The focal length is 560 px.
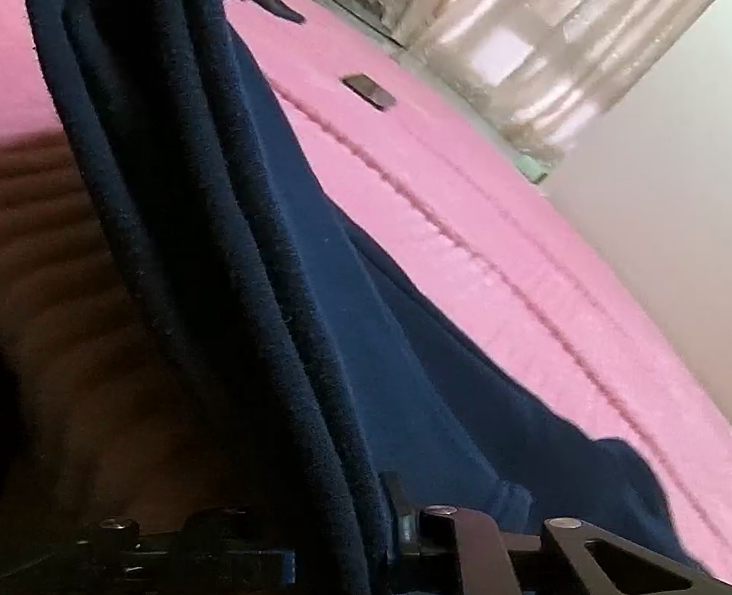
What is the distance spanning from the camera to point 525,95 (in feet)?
7.48

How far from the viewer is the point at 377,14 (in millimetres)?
2358

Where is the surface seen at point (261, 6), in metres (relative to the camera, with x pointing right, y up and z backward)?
(-0.177, 0.518, -0.908)

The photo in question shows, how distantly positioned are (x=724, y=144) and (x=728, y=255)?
0.31 metres

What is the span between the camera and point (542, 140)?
89.17 inches

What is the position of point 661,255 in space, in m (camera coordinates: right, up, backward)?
(0.830, 0.134, -1.459)

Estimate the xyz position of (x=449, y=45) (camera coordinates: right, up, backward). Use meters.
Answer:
(0.380, 1.149, -2.406)

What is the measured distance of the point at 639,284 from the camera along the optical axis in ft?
4.92

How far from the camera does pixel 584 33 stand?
214.0 centimetres

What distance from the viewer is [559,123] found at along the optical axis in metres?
2.23

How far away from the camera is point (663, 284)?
1.47 m

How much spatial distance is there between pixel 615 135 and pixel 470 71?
108.8 centimetres

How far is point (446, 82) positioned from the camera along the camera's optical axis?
2434 mm

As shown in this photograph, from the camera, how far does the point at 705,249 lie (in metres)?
1.40
